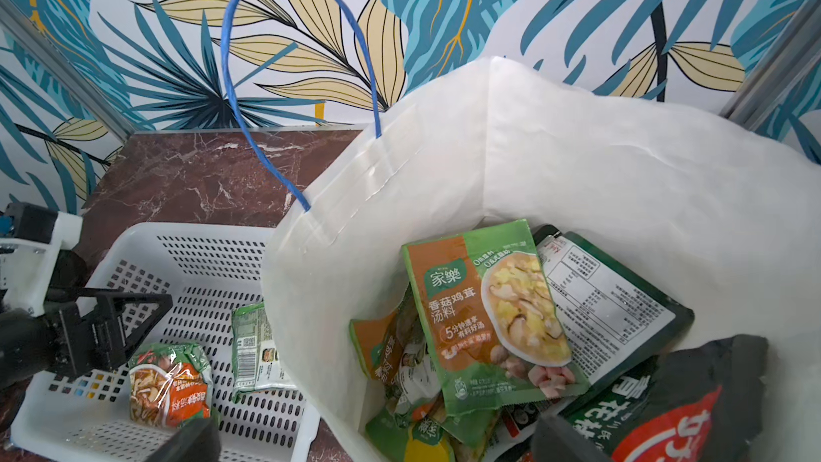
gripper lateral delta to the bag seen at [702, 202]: 22.1 centimetres right.
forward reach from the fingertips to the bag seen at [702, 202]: 15.3 centimetres.
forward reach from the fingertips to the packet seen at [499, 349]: 15.4 centimetres.
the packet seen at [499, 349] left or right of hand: Right.
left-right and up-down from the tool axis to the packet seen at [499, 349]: 10.5 centimetres right, 11.5 centimetres down.
